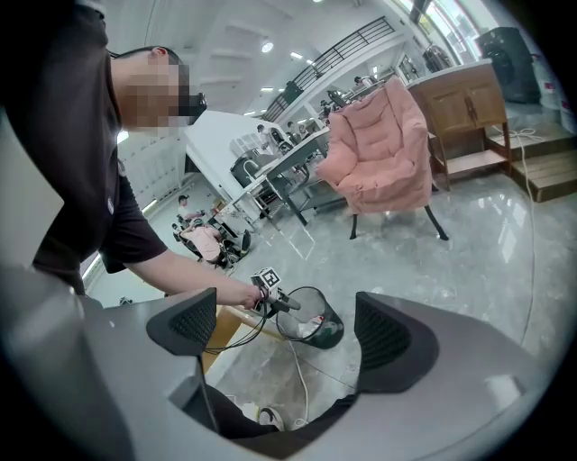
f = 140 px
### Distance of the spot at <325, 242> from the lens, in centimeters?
Seen from the camera, the spot at <325, 242> lies at a depth of 114.5 cm.

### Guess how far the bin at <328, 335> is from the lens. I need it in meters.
From the viewpoint of this photo, the bin at <328, 335> is 0.453 m away.

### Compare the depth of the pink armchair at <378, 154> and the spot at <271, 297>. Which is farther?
Comparing the spot at <271, 297> and the pink armchair at <378, 154>, the more distant object is the pink armchair at <378, 154>.

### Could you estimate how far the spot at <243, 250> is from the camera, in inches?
The spot at <243, 250> lies at roughly 80.3 in from the camera.

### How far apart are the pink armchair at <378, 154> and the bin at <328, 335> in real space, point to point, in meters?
The real-world distance between the pink armchair at <378, 154> and the bin at <328, 335> is approximately 1.065 m.

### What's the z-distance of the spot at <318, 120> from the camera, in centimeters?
The spot at <318, 120> is at a depth of 528.9 cm.

